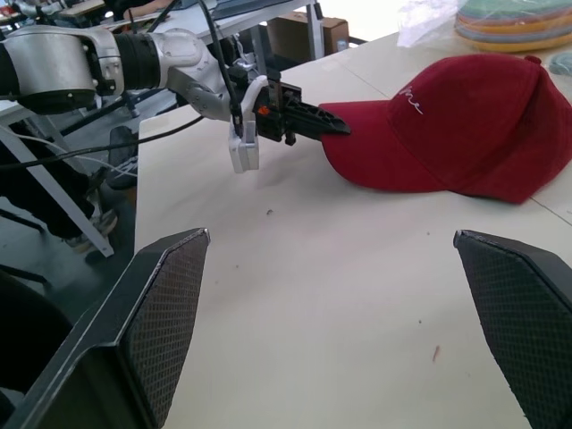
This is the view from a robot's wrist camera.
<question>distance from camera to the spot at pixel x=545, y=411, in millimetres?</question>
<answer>About 67 mm</answer>
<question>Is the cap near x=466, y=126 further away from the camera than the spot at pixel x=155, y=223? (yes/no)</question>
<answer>No</answer>
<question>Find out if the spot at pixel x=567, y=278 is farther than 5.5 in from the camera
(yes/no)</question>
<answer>No</answer>
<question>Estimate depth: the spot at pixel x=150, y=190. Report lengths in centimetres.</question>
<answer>About 49.0 cm</answer>
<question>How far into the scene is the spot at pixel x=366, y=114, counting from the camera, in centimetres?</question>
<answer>About 40.7 cm</answer>
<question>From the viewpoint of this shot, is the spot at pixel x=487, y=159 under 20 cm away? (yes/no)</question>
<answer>No</answer>
